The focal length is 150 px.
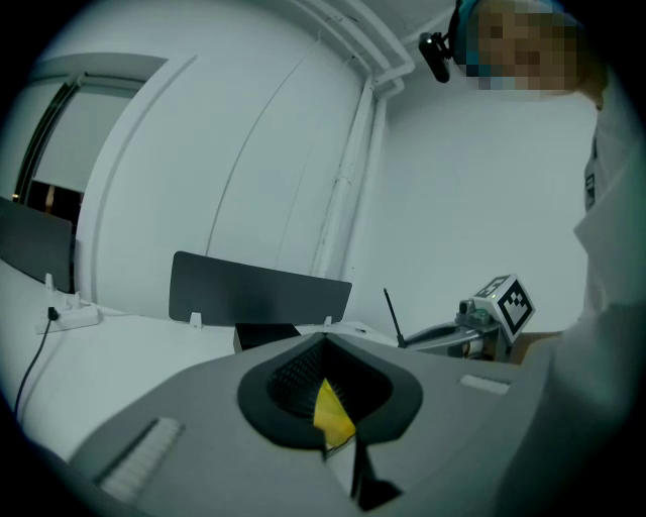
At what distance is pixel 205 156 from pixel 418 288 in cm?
121.8

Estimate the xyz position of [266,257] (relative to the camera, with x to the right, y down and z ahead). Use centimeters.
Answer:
(-25.6, 0.2, 66.8)

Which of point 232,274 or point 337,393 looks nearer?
point 337,393

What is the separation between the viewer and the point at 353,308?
40.95 inches

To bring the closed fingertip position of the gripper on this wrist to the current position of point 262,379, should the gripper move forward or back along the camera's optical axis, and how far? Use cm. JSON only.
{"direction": "back", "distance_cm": 6.5}

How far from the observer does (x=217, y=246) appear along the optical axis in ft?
1.755

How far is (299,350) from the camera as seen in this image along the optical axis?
0.074m

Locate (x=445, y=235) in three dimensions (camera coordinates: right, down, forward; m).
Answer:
(0.702, -0.125, 0.734)

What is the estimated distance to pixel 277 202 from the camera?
660 mm

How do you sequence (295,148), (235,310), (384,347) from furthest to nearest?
(295,148) > (235,310) > (384,347)

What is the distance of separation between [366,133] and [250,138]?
0.902m

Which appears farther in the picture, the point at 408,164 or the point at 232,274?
the point at 408,164

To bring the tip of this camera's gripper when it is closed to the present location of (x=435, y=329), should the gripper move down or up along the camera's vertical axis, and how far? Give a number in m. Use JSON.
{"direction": "down", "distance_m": 0.063}

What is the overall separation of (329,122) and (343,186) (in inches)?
17.65

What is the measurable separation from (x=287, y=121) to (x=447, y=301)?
125.0 cm

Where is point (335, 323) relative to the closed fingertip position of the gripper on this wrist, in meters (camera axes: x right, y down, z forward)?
(0.063, 0.332, 0.734)

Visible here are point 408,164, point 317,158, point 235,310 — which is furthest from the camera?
point 408,164

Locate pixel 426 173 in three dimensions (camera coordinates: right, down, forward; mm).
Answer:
(721, -592, 867)

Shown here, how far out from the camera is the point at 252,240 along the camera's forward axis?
2.031 ft

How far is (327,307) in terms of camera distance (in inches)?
30.16

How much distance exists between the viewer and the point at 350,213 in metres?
0.949

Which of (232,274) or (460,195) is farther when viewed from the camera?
(460,195)

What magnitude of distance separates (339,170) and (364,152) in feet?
1.169

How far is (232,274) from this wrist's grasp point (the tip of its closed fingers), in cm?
48.2

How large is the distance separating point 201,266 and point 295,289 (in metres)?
0.366

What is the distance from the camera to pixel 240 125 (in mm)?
491

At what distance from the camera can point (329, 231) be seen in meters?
0.764
